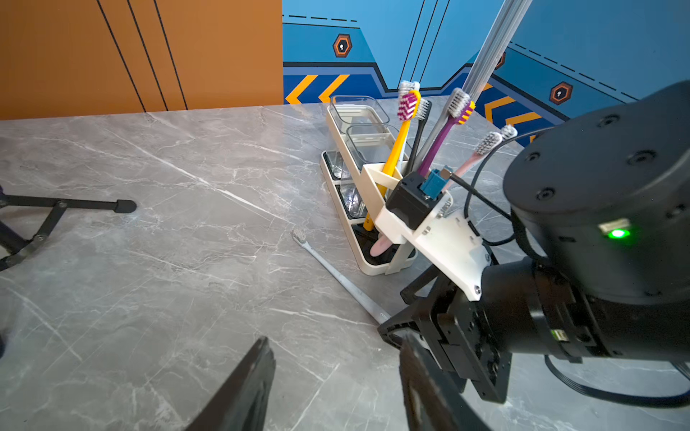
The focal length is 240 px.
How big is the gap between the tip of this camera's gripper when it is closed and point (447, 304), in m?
0.11

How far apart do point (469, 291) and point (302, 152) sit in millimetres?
362

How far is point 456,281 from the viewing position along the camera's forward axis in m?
0.17

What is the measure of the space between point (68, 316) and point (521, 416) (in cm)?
45.5

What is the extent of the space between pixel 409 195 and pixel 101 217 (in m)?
0.37

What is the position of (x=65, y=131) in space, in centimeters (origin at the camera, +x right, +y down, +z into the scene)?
(-44.2, -12.2, 39.2)

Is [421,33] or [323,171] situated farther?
[421,33]

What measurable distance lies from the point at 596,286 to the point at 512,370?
0.22m

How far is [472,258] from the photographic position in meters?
0.18

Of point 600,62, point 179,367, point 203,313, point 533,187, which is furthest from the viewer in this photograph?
point 600,62

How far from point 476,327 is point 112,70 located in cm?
61.7

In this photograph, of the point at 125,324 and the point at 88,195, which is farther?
the point at 88,195

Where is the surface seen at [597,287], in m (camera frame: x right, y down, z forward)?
(0.113, 0.031, 0.105)

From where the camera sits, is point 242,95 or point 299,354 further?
point 242,95

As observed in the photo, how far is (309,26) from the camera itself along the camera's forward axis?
1.594ft

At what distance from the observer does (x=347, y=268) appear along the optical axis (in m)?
0.31

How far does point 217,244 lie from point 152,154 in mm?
209

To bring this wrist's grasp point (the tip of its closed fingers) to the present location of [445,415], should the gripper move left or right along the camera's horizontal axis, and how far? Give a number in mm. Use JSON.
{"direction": "right", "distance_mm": 26}

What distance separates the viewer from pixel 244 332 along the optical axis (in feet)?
0.82

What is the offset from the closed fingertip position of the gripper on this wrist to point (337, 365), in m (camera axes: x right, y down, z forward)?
(0.000, 0.094, 0.148)

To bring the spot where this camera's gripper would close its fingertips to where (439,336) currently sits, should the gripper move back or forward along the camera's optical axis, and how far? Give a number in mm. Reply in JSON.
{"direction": "forward", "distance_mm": 72}

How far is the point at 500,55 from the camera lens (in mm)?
678

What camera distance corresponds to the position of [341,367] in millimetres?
242

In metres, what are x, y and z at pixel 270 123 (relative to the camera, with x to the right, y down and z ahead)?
(-0.138, -0.170, 0.498)

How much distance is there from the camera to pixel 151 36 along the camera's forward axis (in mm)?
404

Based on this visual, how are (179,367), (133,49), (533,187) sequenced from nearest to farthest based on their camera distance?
(533,187) → (179,367) → (133,49)

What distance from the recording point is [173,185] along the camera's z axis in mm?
355
